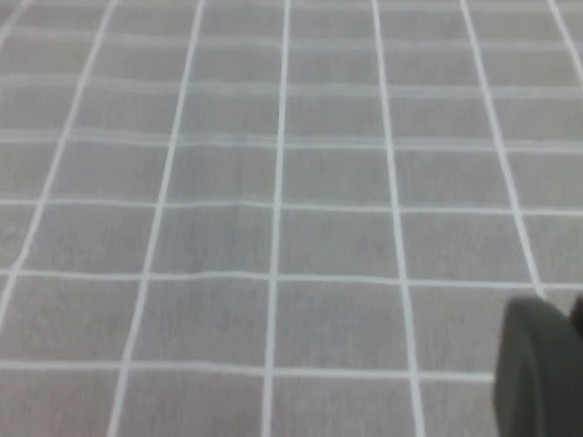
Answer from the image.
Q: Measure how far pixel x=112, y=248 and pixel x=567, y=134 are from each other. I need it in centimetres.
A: 20.5 cm
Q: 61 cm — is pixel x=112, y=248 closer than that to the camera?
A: yes
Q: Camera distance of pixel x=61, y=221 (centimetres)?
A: 30.0 cm
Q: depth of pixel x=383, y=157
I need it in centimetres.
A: 32.9 cm
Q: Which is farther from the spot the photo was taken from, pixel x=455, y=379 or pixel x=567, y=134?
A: pixel x=567, y=134
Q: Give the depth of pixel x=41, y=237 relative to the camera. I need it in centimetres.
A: 29.4 cm
